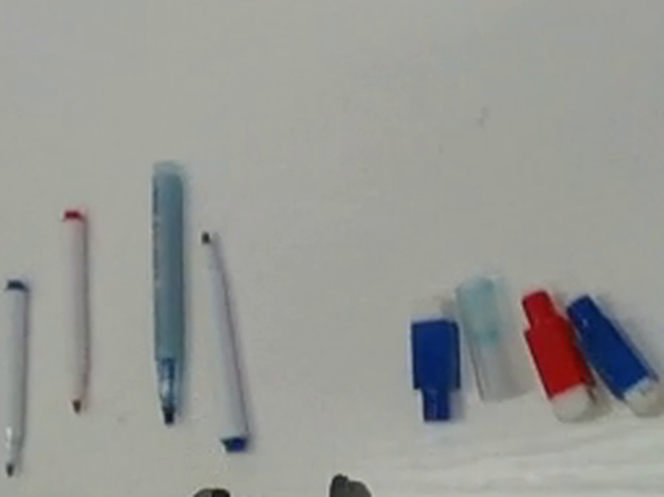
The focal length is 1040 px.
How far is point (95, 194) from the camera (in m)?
0.448
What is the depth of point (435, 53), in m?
0.358
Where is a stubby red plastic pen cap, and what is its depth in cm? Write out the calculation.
Location: (560, 367)
Edge pixels: (534, 291), (579, 417)
Size in the image = sqrt((579 - 534)**2 + (417 - 291)**2) = 134 px
Real size ~ 4.1 cm
Distance = focal length * real size / size in the image = 1040 * 4.1 / 134 = 31.8 cm
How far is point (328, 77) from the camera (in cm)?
38.3
